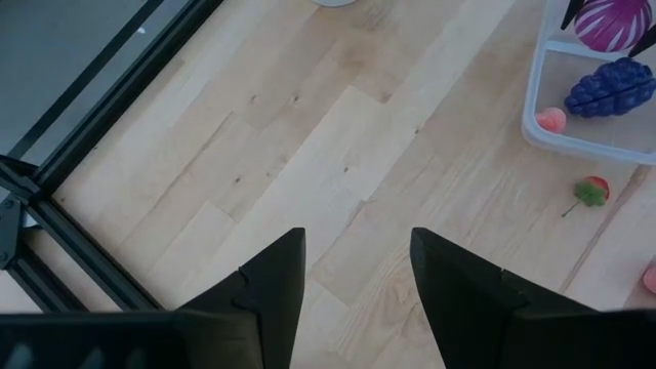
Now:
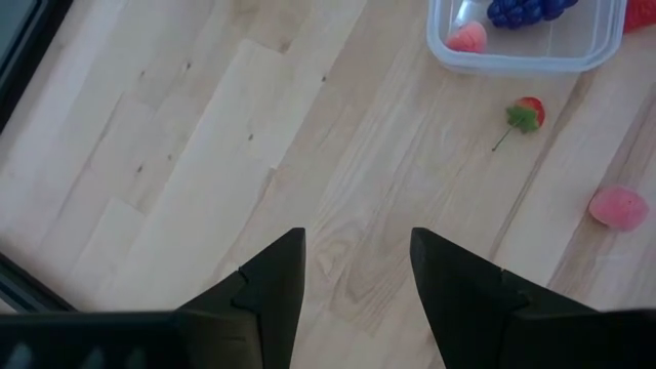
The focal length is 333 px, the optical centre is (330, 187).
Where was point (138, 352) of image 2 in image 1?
on the gripper
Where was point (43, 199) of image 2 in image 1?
[139, 193]
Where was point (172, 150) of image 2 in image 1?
[271, 169]
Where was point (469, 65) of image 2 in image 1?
[558, 143]
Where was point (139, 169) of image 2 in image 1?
[237, 181]
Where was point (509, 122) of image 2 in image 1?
[576, 195]
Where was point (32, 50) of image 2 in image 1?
[156, 62]
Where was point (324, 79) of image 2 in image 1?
[417, 132]
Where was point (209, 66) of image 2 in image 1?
[315, 102]
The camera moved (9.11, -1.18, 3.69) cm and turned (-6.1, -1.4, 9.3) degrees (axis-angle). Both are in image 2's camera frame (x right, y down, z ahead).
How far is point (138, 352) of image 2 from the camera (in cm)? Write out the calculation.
Same point in image 1: it moves with the camera, so can't triangulate
Depth ≈ 3.5 cm
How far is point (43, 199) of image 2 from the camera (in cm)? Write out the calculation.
Same point in image 1: (139, 193)
Lens distortion: small
Corrected for the turn = (139, 193) rotated by (6.1, 1.4, -9.3) degrees = (150, 188)
Disparity in x = 150 - 43 = 107 px
Pixels from centre = 150 - 330 = -180 px
Depth = (focal length * move right - pixels from centre * move ahead) / disparity = (333 * 9.11 - (-180) * 3.69) / 107 = (3033.63 - (-664.2)) / 107 = 3697.83 / 107 = 34.6 cm
